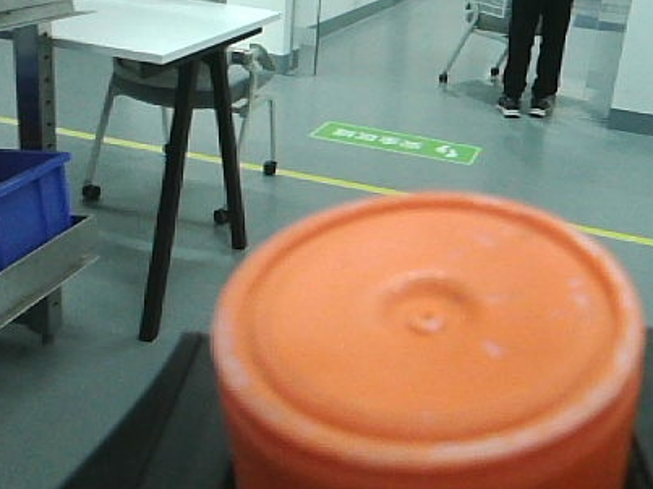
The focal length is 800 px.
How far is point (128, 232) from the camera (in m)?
2.578
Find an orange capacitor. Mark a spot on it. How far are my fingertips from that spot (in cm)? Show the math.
Where the fingertips would meet: at (421, 362), depth ≈ 12.0 cm
Orange capacitor: at (430, 369), depth ≈ 7.5 cm
Forward = object depth - fingertip depth = 7.5 - 12.0 = -4.5 cm
Right of the fingertips ≈ 0.1 cm
Down from the fingertips ≈ -1.1 cm
Straight-line distance = sqrt(forward^2 + right^2 + down^2) = sqrt((-4.5)^2 + 0.1^2 + (-1.1)^2) = 4.6 cm
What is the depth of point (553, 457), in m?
0.071
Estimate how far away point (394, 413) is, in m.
0.071
